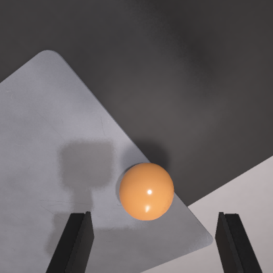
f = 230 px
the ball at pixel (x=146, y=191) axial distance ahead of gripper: 0.039m
